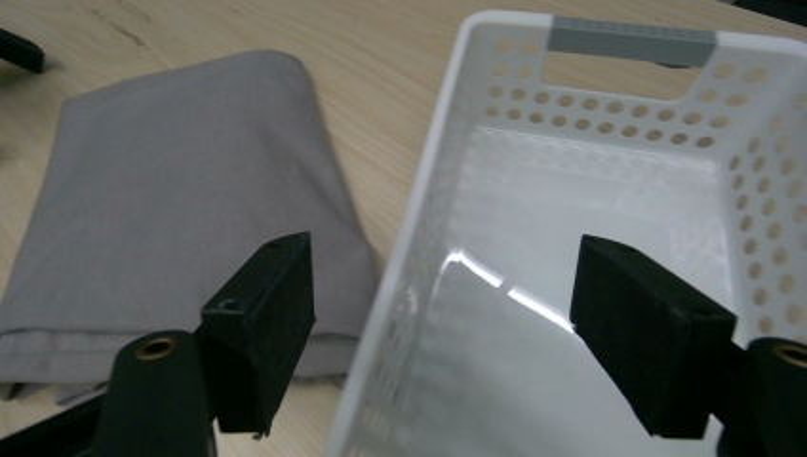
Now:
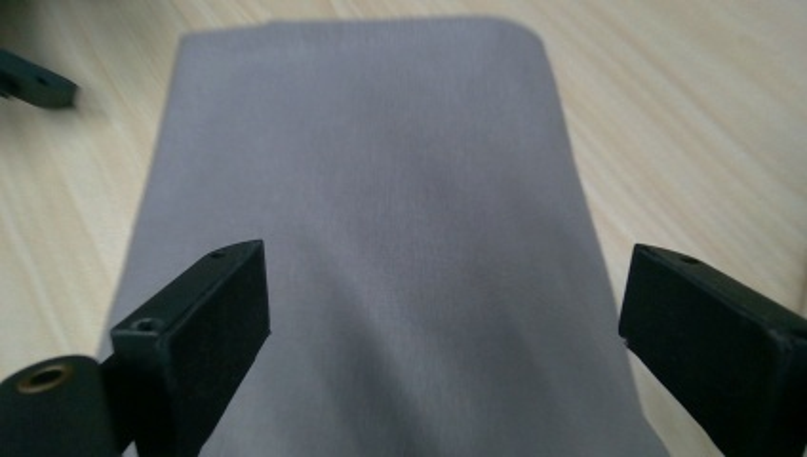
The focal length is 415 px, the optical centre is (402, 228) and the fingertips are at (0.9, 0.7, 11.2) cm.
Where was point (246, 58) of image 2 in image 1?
[104, 102]
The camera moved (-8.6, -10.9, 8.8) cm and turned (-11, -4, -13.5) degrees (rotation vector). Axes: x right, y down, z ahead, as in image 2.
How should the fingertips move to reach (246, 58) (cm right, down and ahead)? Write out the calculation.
Match in image 1: (104, 102)
Lens distortion: small
Without the rotation = (104, 102) rotated by (11, 4, 13.5) degrees = (168, -52)
Disparity in y = -52 - 58 = -110 px
Pixels from centre = -52 - 228 = -280 px
Depth = (focal length * move down - pixels from centre * move ahead) / disparity = (415 * (-10.9) - (-280) * 8.8) / (-110) = (-4523.5 - (-2464)) / (-110) = -2059.5 / (-110) = 18.7 cm
Right of the camera = (x - centre x) * depth / focal length = (246 - 402) * 18.7 / 415 = -7.0 cm
Down from the camera = (y - centre y) * depth / focal length = (58 - 228) * 18.7 / 415 = -7.7 cm
Offset = (right, down, depth) - fingertips = (-7.0, -7.7, 18.7) - (0.9, 0.7, 11.2) = (-7.9, -8.4, 7.5) cm
Would closing now pinch that exact spot? no
